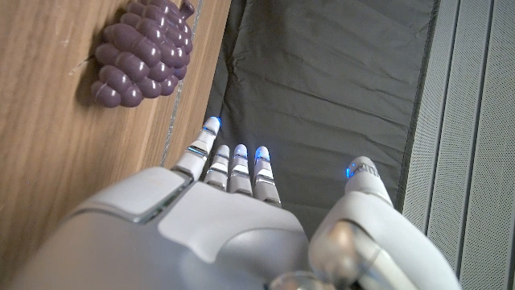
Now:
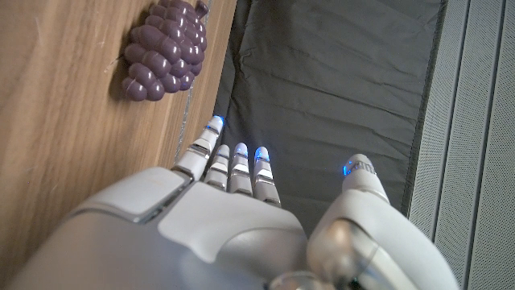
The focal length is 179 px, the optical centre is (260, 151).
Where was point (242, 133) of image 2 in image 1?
[234, 137]
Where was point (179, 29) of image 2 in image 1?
[158, 29]
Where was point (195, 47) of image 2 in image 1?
[178, 49]
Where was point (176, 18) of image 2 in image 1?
[156, 17]
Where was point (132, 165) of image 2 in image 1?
[107, 176]
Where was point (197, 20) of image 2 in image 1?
[181, 21]
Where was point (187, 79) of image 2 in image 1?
[169, 83]
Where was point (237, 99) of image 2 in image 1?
[230, 102]
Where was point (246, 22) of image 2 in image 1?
[240, 25]
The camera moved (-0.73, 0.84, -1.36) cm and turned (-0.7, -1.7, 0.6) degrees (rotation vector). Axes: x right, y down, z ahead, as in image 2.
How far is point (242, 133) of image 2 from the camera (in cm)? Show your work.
Match in image 1: (234, 137)
Lens distortion: small
Corrected for the turn = (234, 137) rotated by (0.7, 1.7, -0.6) degrees = (239, 135)
Shift in x = 239 - 242 = -3 px, too small to triangulate
Depth by eye ≈ 63.7 cm
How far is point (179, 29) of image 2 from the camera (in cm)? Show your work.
Match in image 1: (158, 29)
Lens distortion: small, but non-square pixels can throw off triangulation
Depth by eye ≈ 16.8 cm
